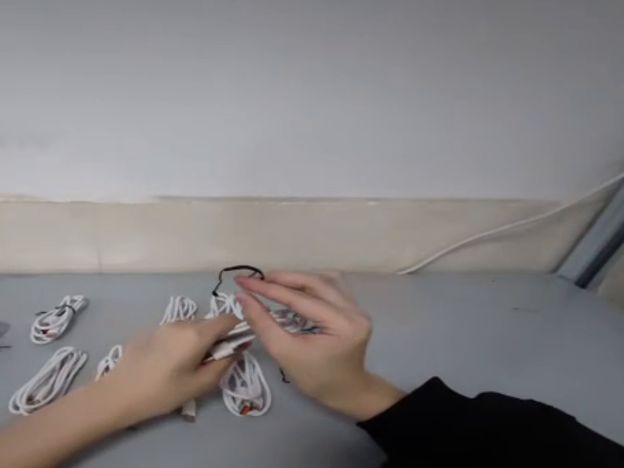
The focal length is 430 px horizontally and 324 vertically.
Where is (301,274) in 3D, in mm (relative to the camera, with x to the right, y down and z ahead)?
(-7, 34, 283)

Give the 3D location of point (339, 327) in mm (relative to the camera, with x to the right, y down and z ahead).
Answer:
(16, 72, 261)

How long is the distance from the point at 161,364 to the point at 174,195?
0.315m

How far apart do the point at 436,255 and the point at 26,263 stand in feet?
1.813

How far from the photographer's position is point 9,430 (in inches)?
7.45

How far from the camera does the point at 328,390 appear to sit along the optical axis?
269mm

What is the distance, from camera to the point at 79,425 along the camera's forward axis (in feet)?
0.672

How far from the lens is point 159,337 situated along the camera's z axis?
0.259 meters

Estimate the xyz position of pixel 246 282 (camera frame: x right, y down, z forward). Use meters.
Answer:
(-0.040, 0.040, 0.272)

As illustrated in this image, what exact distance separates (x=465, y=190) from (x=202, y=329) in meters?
0.473

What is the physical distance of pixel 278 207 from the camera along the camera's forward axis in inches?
22.04

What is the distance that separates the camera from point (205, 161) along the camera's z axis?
0.509 metres

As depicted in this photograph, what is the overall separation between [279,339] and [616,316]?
20.59 inches

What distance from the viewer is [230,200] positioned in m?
0.531

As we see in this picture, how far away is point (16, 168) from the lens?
0.443 metres

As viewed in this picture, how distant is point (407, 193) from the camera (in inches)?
24.39
